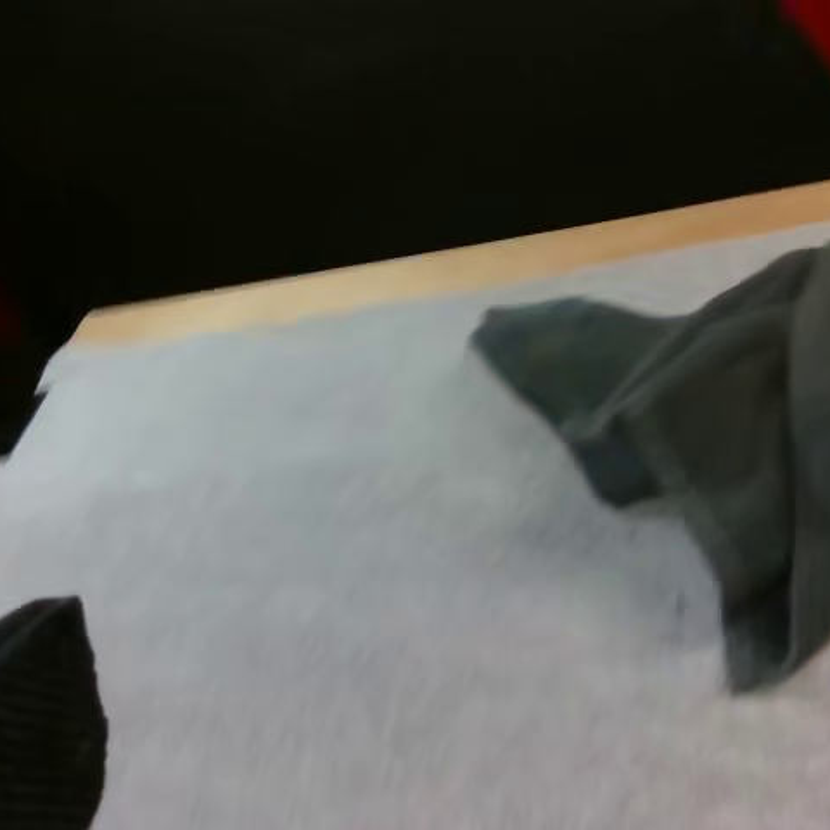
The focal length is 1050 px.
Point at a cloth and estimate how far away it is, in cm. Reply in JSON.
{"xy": [822, 415], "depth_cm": 44.8}
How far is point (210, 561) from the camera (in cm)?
66.1
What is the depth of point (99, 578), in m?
0.71
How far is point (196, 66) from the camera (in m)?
0.99
